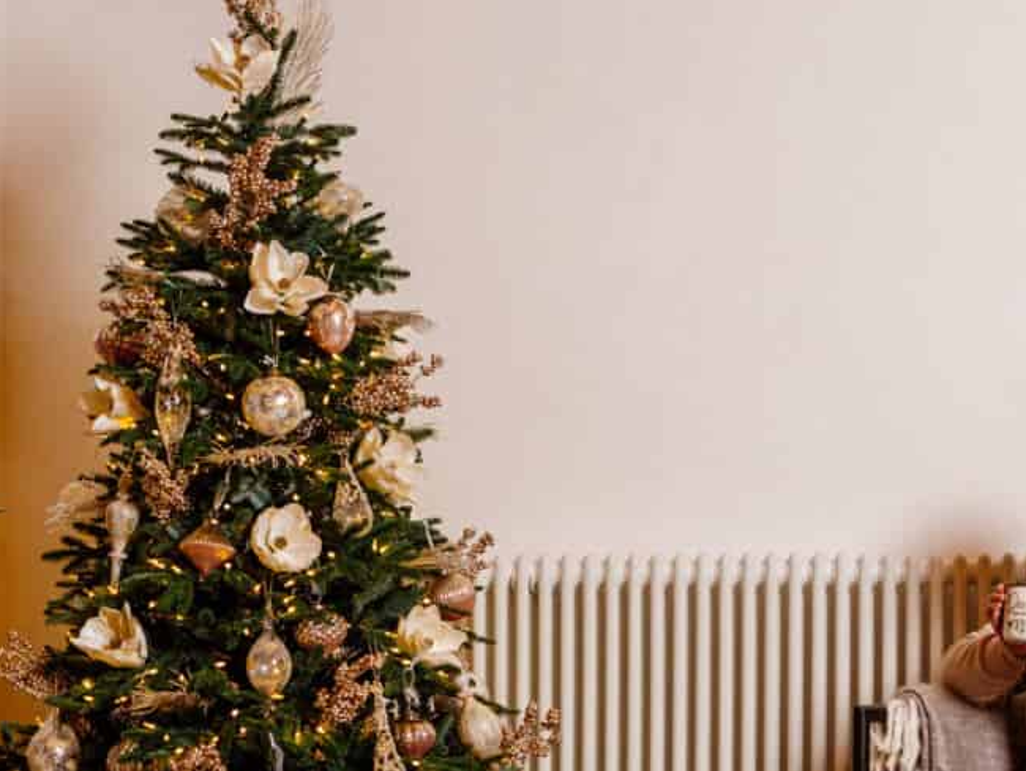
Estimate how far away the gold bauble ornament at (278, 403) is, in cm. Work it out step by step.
Edge pixels: (241, 407), (307, 407)
True size ~ 11.8 cm
Size in pixels = 307 - 241 = 66 px
Focal length ~ 1940 px
Depth = focal length * true size / size in pixels = 1940 * 11.8 / 66 = 346.8 cm
